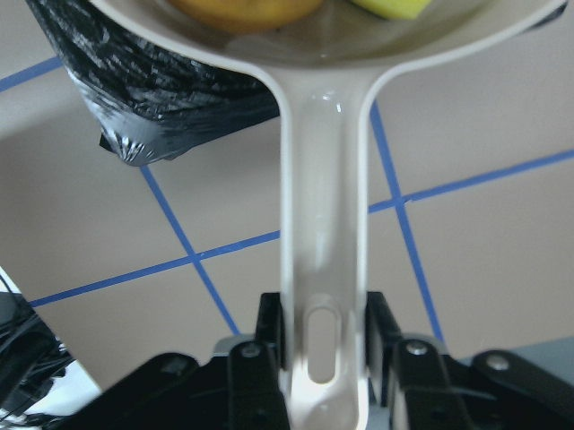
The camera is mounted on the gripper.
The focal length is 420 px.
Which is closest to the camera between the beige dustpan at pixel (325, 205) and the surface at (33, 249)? The beige dustpan at pixel (325, 205).
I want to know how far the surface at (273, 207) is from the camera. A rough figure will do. 45cm.
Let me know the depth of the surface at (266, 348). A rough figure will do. 11cm.
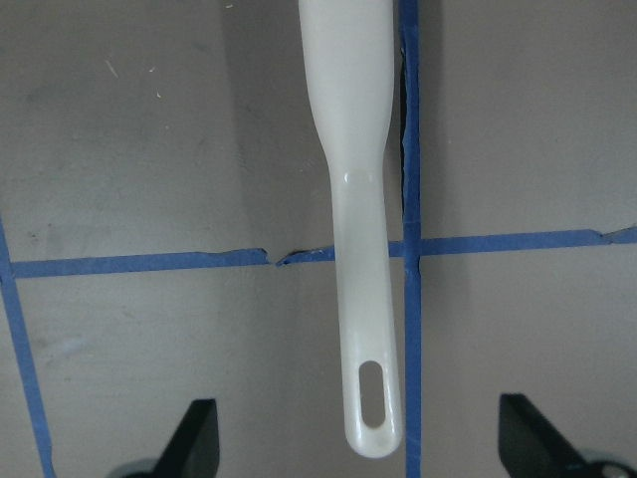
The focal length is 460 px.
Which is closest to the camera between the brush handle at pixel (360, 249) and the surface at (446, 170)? The brush handle at pixel (360, 249).
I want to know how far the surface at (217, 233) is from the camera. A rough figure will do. 26cm.
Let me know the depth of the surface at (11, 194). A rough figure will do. 26cm.
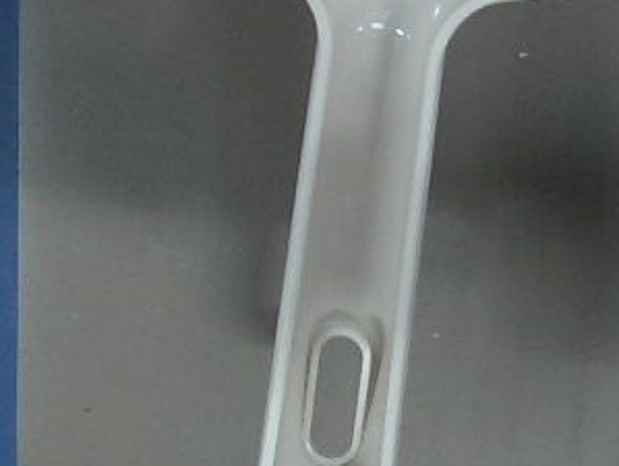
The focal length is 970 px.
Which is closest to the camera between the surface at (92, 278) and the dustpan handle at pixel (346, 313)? The dustpan handle at pixel (346, 313).
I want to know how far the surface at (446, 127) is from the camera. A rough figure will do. 30cm.
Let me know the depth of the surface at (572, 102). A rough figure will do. 29cm.
